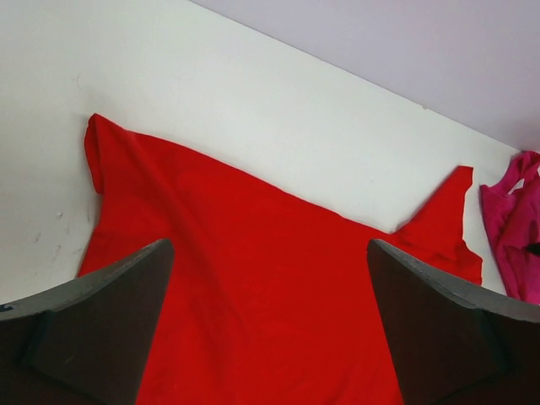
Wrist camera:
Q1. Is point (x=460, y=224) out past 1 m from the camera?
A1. no

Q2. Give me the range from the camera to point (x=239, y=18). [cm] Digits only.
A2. 35.2

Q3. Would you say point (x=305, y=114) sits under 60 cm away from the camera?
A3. yes

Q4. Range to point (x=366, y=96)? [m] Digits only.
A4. 0.446

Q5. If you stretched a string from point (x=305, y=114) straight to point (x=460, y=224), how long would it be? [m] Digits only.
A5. 0.317

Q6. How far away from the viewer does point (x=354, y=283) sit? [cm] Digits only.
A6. 40.2

